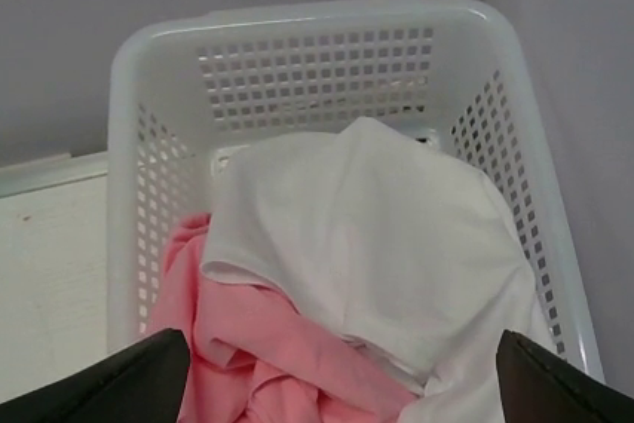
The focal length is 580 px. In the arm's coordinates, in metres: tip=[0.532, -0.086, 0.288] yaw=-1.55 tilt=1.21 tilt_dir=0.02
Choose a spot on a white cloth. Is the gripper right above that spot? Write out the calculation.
White cloth: pixel (386, 238)
Going straight down, the gripper lands at: (347, 410)
Offset right in the picture ≈ 0.021 m
Offset up in the picture ≈ 0.102 m
Picture right, in the arm's axes = (cos(yaw), sin(yaw)) = (cos(-1.55), sin(-1.55)) = (0.021, -1.000)
Picture up, in the arm's axes = (-sin(yaw), cos(yaw)) = (1.000, 0.021)
Move = offset right * picture right + offset up * picture up = 0.021 * (0.021, -1.000) + 0.102 * (1.000, 0.021) = (0.102, -0.019) m
Target = tip + move = (0.532, -0.086) + (0.102, -0.019) = (0.634, -0.105) m
Length of the move = sqrt(0.102^2 + (-0.019)^2) = 0.104 m
Lined up (within 0.02 m)? 0.104 >= 0.02, so no
